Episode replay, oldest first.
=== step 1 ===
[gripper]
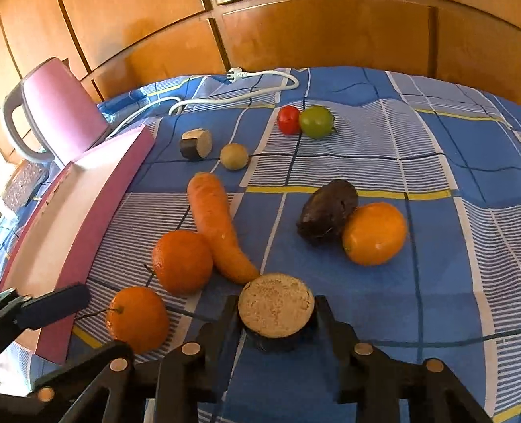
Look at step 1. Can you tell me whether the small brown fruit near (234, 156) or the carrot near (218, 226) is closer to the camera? The carrot.
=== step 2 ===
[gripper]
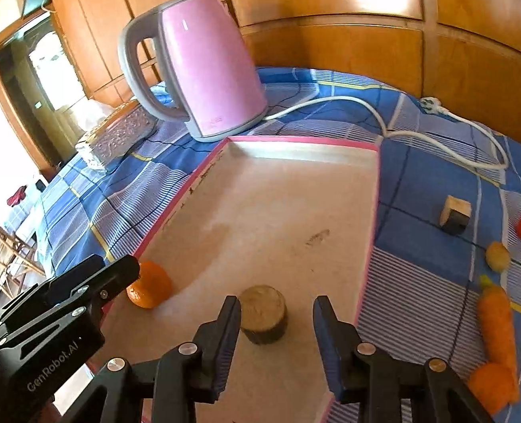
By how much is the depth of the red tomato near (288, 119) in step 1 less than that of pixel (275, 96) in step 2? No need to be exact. 8 inches.
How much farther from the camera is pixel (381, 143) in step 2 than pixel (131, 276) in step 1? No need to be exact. 3 inches.
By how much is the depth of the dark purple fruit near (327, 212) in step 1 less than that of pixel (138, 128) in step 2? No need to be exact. 14 inches.
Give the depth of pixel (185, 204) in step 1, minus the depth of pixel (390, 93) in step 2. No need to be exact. -5 inches.
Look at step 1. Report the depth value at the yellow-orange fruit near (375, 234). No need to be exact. 5 inches.
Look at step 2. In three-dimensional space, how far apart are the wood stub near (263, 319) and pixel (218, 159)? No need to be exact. 8 inches.
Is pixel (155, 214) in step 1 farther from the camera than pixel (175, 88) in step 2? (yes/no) No.
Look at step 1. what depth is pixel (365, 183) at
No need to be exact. 7 inches.
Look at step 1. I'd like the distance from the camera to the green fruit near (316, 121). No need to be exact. 8 inches.
